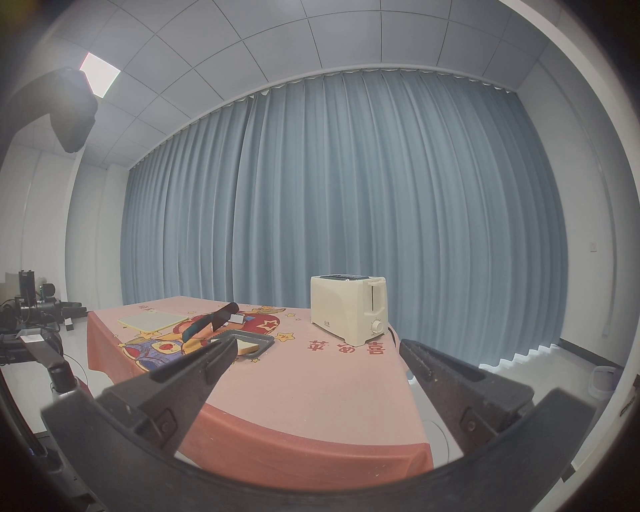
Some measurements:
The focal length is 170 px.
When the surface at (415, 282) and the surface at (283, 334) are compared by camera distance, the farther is the surface at (415, 282).
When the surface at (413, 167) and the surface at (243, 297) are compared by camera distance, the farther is the surface at (243, 297).
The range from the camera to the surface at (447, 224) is 104.9 centimeters.
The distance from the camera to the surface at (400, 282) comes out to 113.2 centimeters.
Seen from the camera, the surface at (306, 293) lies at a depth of 123.7 centimeters.
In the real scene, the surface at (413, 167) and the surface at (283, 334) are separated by 135.1 centimeters, point to point.
